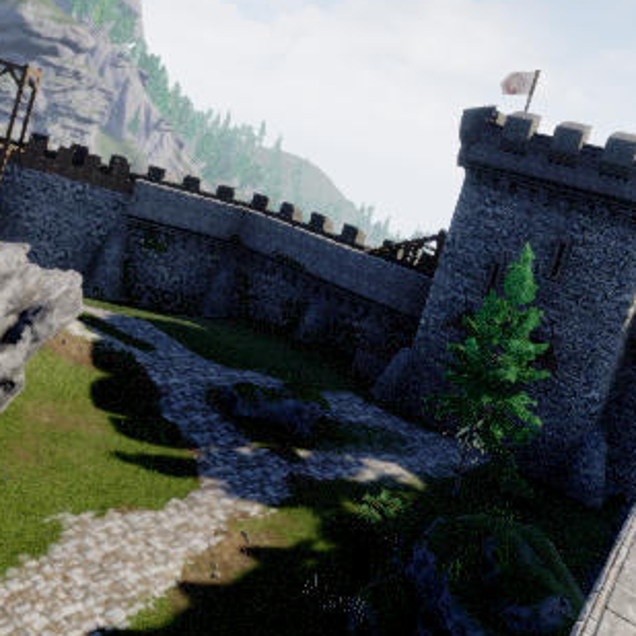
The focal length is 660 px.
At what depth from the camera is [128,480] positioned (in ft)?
75.4

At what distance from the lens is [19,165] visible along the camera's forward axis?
44.7 meters

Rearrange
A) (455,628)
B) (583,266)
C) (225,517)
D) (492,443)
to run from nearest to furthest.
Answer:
(455,628), (225,517), (492,443), (583,266)

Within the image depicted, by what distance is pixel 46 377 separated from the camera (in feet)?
83.3

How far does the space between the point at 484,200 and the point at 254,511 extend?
20.6 m

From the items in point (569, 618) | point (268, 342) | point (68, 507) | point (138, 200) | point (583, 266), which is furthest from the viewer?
point (138, 200)

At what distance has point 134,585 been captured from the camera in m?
18.5

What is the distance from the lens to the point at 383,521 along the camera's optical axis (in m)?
23.8

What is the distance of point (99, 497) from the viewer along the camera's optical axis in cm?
2152

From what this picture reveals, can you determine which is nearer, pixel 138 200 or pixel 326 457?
pixel 326 457

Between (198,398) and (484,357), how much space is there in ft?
40.5

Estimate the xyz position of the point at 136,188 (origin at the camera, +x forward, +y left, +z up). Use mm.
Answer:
(46167, 13020, 9465)

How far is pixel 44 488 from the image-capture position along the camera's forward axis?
2073 centimetres

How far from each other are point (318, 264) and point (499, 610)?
2957 centimetres

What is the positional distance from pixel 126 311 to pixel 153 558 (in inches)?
926

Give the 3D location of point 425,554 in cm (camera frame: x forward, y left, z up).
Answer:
(2045, -305, -654)

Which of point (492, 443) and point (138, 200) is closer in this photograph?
point (492, 443)

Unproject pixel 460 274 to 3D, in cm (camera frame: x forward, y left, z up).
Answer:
(3635, -777, 258)

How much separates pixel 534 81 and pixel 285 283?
69.7 feet

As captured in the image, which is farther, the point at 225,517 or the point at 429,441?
the point at 429,441

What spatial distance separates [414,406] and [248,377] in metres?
9.61

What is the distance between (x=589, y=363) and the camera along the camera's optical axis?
3321cm

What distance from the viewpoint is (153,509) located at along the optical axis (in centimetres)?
2196
